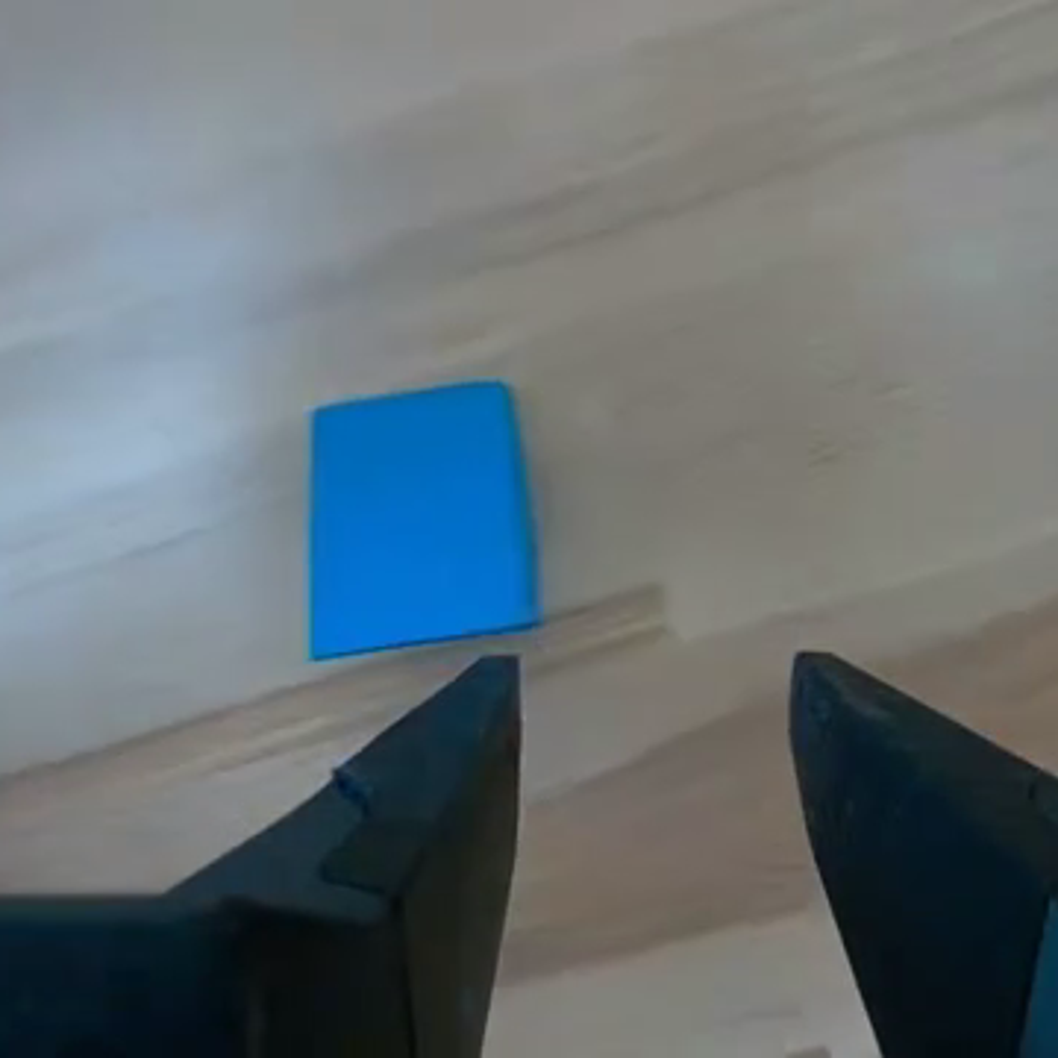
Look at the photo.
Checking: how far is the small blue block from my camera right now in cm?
13.7 centimetres
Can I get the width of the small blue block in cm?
3.1 centimetres
